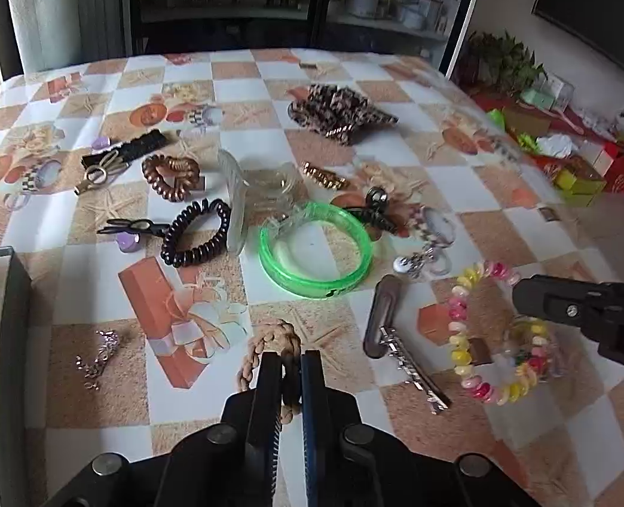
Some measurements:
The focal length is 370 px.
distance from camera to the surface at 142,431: 6.2 inches
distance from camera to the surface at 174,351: 7.5 inches
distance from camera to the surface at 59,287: 7.9 inches
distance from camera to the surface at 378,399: 7.6 inches
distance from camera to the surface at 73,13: 15.3 inches
